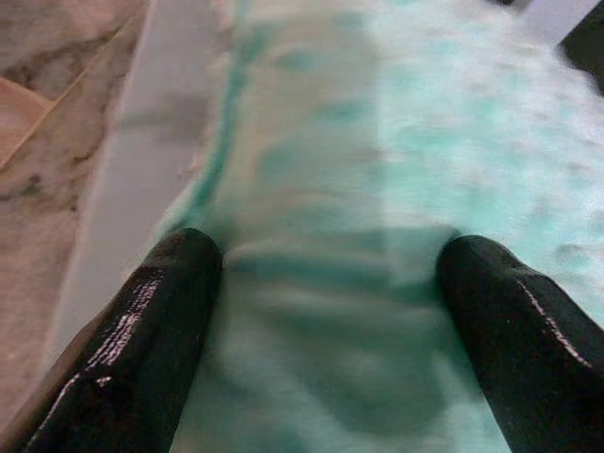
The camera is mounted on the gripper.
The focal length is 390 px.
the spot at (366, 172) range from camera: 10.0 centimeters
the spot at (431, 285) camera distance: 9.4 centimeters
excess range of the spot at (483, 84) relative to the spot at (307, 210): 3.3 centimeters
distance from camera to the spot at (207, 273): 8.7 centimeters
the spot at (269, 125) camera depth: 10.6 centimeters
the spot at (182, 351) camera distance: 7.5 centimeters
